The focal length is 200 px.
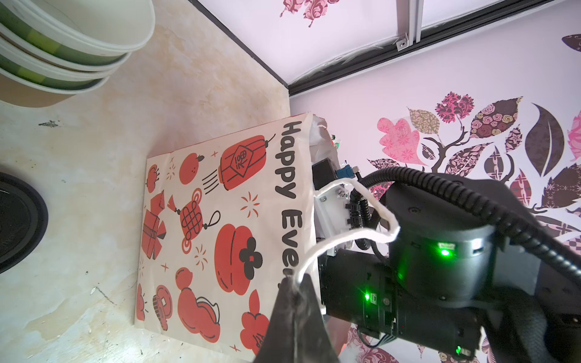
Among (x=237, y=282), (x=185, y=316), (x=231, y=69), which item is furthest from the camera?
(x=231, y=69)

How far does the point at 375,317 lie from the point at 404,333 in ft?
0.07

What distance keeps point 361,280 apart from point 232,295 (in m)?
0.11

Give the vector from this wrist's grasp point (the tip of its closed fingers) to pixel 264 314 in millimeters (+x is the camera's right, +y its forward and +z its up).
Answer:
(-22, 63, -52)

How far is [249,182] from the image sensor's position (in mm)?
181

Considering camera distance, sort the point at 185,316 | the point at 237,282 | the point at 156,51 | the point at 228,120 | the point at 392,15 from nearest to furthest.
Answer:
the point at 237,282 < the point at 185,316 < the point at 156,51 < the point at 228,120 < the point at 392,15

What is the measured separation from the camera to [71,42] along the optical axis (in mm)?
127

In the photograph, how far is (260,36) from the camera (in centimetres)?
58.0

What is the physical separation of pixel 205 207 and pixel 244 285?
0.277 feet

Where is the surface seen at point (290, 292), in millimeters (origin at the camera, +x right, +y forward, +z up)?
(-2, 79, -44)

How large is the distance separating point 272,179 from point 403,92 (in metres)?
0.64

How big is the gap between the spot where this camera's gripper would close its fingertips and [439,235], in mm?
81

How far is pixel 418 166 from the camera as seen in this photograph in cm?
60.4

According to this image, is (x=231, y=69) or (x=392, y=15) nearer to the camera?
(x=231, y=69)

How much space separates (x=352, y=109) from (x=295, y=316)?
723 mm

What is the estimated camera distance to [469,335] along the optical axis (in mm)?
132

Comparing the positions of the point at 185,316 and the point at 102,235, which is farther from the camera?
the point at 102,235

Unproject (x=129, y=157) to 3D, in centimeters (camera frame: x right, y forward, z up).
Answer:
(-23.0, 28.2, 2.0)

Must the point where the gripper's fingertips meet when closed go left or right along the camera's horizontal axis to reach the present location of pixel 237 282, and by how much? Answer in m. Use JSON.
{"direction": "left", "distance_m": 0.047}

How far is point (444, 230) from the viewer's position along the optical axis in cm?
10.5

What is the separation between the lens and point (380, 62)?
668mm

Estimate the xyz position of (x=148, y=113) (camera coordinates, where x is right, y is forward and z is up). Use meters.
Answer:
(-0.224, 0.313, 0.085)

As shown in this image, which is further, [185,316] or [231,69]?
[231,69]

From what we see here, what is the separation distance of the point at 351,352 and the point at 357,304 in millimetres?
671

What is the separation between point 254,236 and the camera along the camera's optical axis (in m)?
0.17

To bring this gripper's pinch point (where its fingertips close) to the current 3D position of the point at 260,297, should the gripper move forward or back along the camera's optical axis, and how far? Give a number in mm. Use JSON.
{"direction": "forward", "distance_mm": 65}

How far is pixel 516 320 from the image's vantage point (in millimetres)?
115
